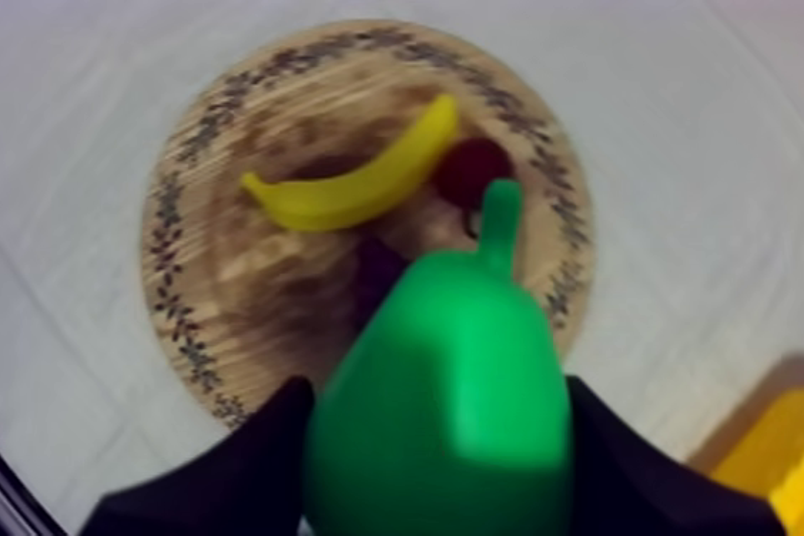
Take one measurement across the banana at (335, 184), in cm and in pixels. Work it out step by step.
True size ≈ 12.5 cm
Endpoints: (267, 212), (452, 138)
Size in pixels = sqrt((452 - 267)^2 + (212 - 138)^2) = 199 px
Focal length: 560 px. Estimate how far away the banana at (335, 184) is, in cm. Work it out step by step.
Distance from the camera = focal length * true size / size in pixels = 560 * 12.5 / 199 = 35.2 cm
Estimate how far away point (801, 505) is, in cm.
40.1
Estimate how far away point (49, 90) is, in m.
0.323
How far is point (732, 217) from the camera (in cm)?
40.5
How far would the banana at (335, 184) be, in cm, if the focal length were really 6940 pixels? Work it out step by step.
Distance from the camera = focal length * true size / size in pixels = 6940 * 12.5 / 199 = 435.9 cm
